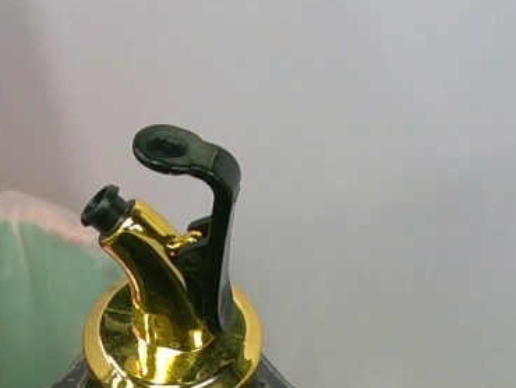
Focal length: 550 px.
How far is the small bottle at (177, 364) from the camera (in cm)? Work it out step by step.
Real size ≈ 3.3 cm
Edge pixels: (90, 365), (257, 364)
Apparent size = √((257 − 90)² + (365 − 364)²) = 167 px
Depth = focal length × real size ÷ apparent size = 550 × 3.3 ÷ 167 = 10.9 cm
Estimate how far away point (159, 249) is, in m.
0.095
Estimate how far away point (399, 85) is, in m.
0.433
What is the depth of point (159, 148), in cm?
8.7
